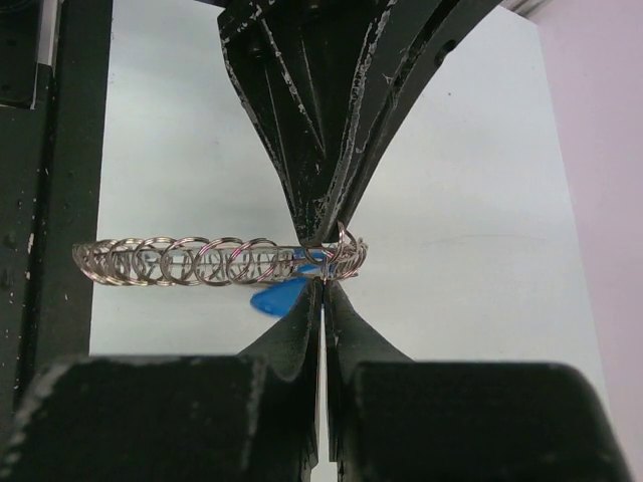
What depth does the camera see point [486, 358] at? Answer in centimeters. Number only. 49.2
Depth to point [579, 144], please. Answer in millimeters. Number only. 656
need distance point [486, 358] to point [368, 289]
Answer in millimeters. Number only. 194
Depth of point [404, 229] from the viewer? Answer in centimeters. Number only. 47.0
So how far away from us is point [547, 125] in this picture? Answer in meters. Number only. 0.671
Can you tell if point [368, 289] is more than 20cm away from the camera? Yes.
